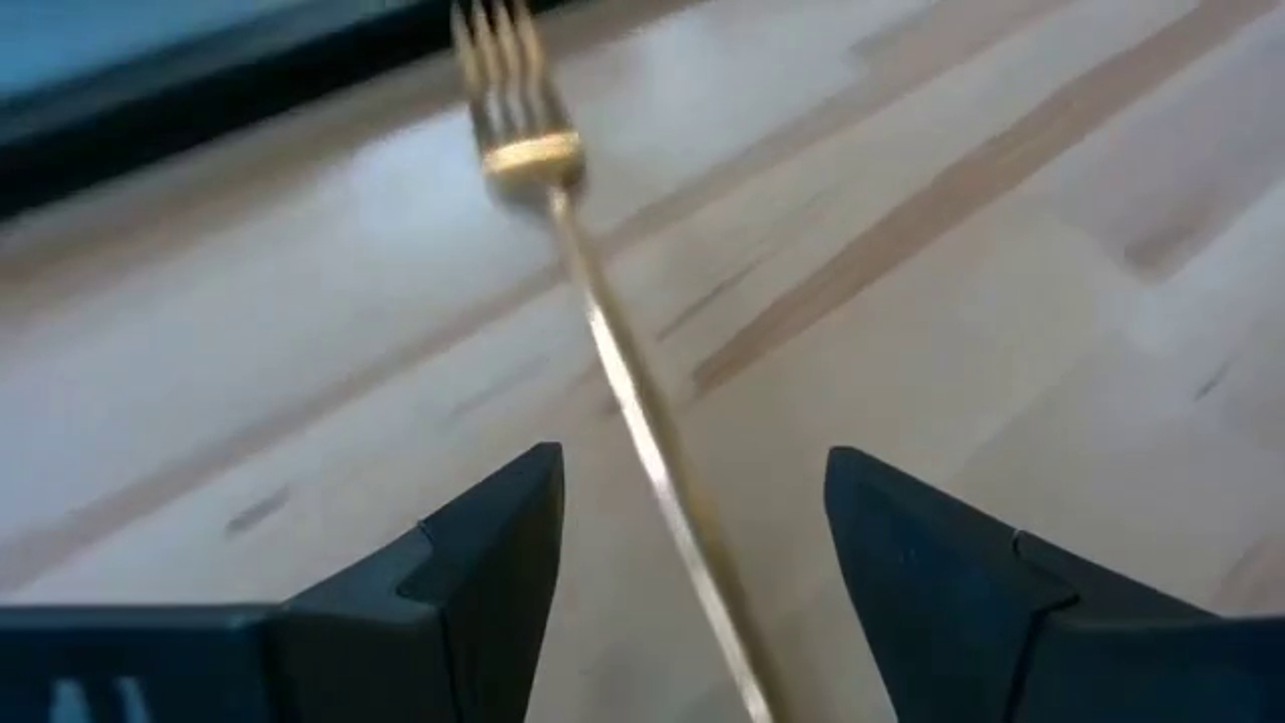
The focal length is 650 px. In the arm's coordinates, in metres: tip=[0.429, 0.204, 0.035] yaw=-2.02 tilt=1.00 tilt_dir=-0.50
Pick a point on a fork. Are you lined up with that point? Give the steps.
Fork: pixel (525, 131)
Where the gripper would land if it went straight down: (695, 521)
Offset right in the picture ~ -0.043 m
Offset up in the picture ~ 0.103 m
Picture right, in the arm's axes = (cos(yaw), sin(yaw)) = (cos(-2.02), sin(-2.02)) = (-0.434, -0.901)
Picture up, in the arm's axes = (-sin(yaw), cos(yaw)) = (0.901, -0.434)
Move = offset right * picture right + offset up * picture up = -0.043 * (-0.434, -0.901) + 0.103 * (0.901, -0.434) = (0.111, -0.006) m
New position = tip + move = (0.429, 0.204) + (0.111, -0.006) = (0.540, 0.198) m
Distance to move = sqrt(0.111**2 + (-0.006)**2) = 0.111 m
Lined up (within 0.02 m)? 0.111 >= 0.02, so no
